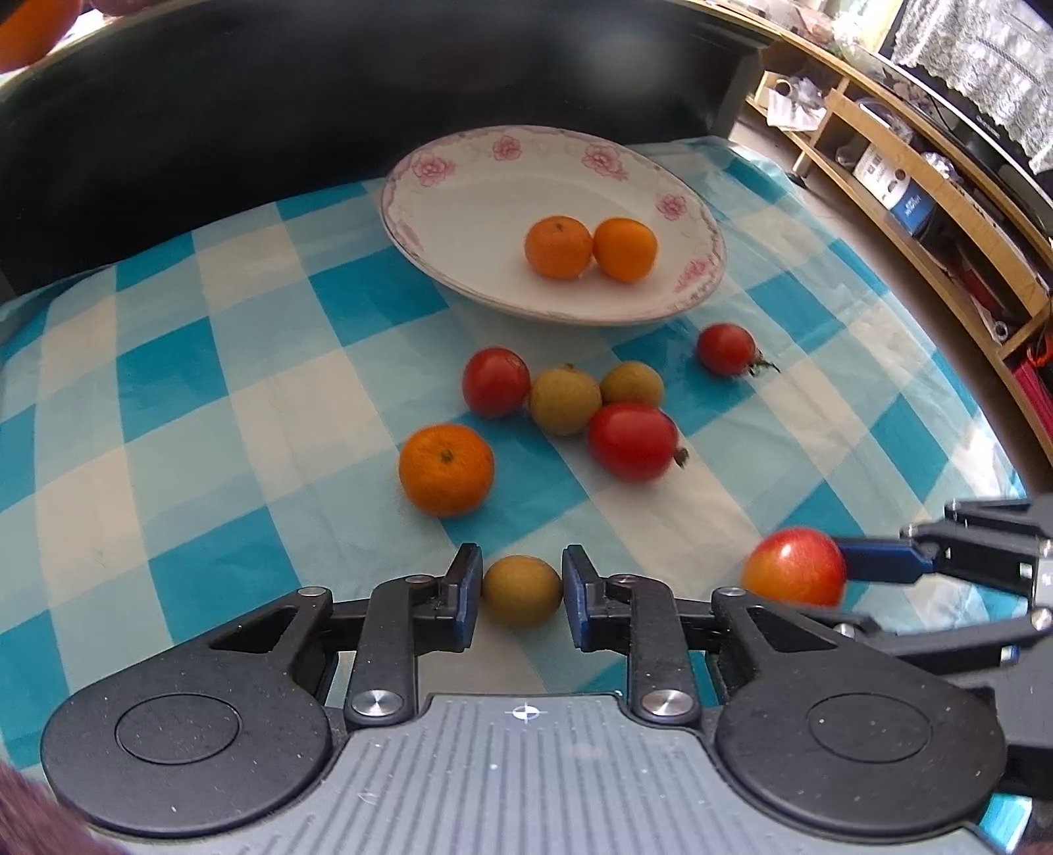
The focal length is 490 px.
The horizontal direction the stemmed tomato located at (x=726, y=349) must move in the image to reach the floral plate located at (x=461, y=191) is left.
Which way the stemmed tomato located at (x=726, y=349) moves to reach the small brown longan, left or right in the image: left.
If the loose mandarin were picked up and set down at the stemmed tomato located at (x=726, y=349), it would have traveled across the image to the right.
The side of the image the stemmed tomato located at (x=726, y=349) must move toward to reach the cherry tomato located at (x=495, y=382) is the left.
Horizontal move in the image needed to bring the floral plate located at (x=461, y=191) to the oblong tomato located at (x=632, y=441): right.
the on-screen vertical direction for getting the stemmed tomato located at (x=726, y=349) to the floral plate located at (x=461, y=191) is up
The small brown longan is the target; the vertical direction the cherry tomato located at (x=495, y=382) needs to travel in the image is down.
